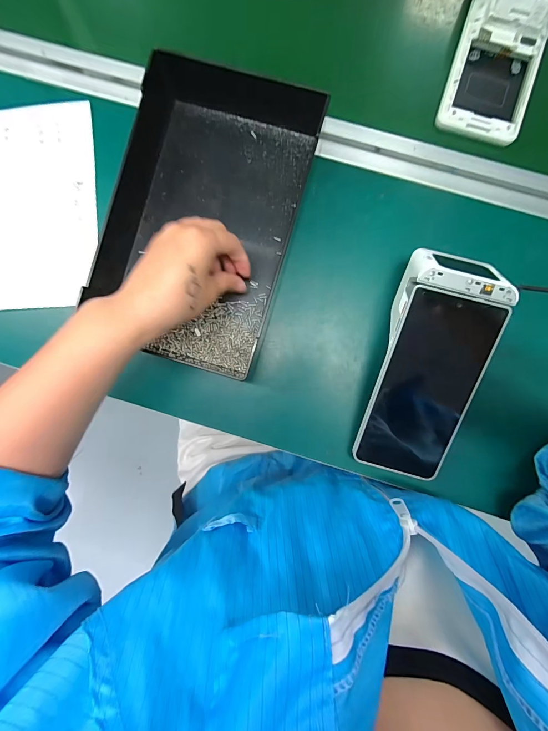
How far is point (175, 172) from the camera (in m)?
0.274
